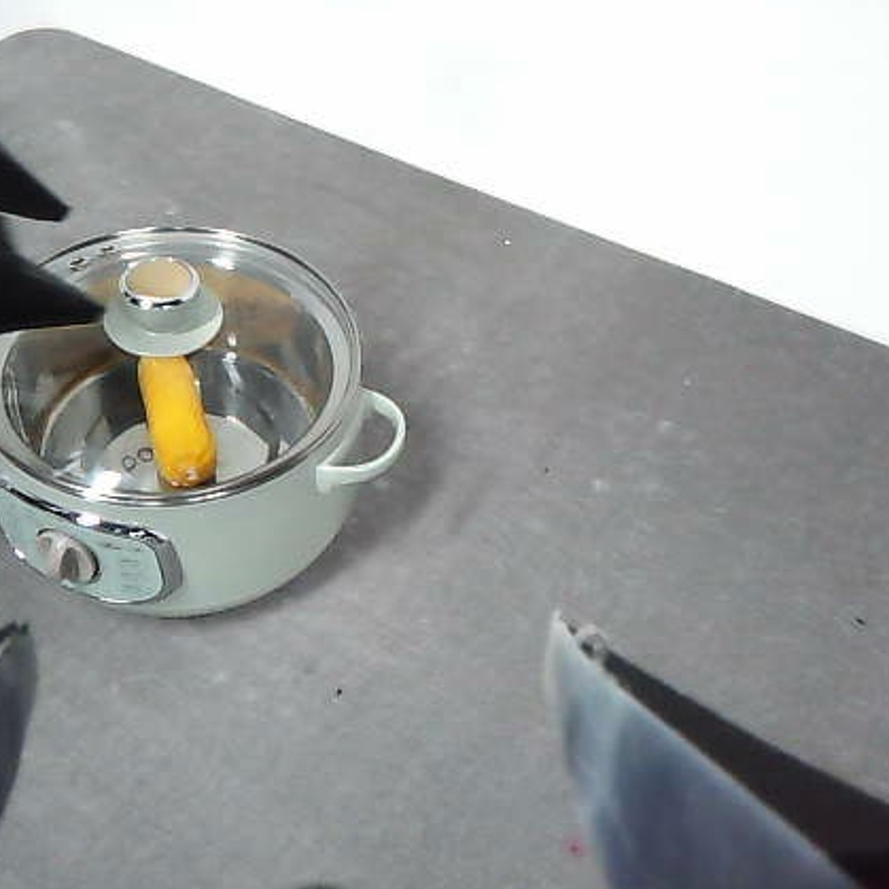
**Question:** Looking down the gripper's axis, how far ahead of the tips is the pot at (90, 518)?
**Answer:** Approx. 36.5 centimeters.

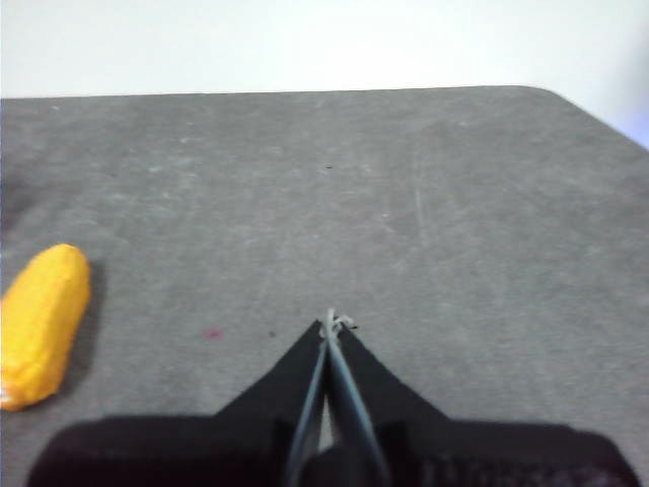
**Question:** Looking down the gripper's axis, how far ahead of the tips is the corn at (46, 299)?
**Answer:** Approx. 12.6 centimeters.

